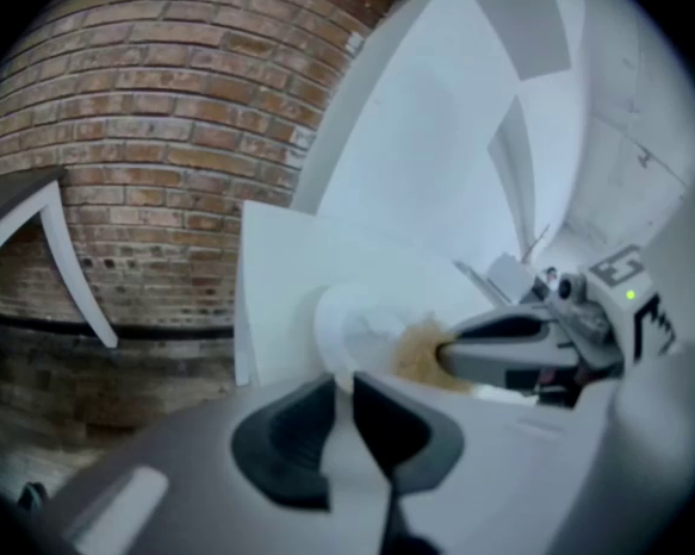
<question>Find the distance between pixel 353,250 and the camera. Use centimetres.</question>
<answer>Roughly 31.6 centimetres</answer>
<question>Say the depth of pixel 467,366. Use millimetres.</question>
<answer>Roughly 106 millimetres</answer>
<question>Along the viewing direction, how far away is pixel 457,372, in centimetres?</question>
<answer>Roughly 11.4 centimetres</answer>
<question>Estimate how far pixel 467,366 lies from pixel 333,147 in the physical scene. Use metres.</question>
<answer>Roughly 0.421 metres</answer>
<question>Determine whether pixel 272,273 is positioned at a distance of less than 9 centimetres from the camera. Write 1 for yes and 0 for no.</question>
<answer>0</answer>
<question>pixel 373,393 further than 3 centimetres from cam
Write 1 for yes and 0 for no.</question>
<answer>1</answer>
